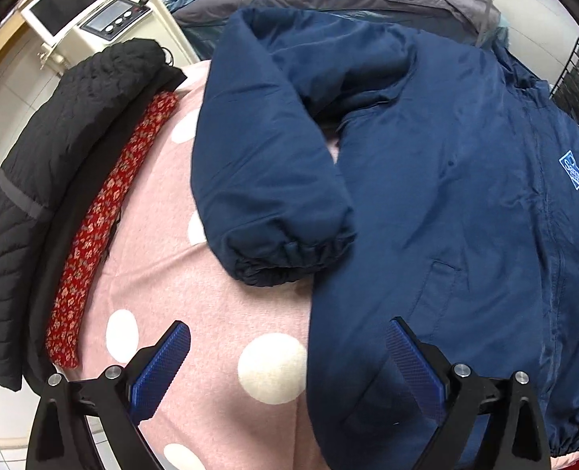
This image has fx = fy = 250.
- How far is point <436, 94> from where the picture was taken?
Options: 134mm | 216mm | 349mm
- 216mm
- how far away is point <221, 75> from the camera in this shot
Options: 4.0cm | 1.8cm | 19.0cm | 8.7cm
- 19.0cm
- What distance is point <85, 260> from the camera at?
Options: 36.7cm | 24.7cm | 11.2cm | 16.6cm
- 24.7cm
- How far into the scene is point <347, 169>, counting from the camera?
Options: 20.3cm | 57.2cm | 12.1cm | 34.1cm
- 20.3cm
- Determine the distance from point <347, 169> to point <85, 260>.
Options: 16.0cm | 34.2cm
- 34.2cm
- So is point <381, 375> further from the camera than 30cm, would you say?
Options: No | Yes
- No
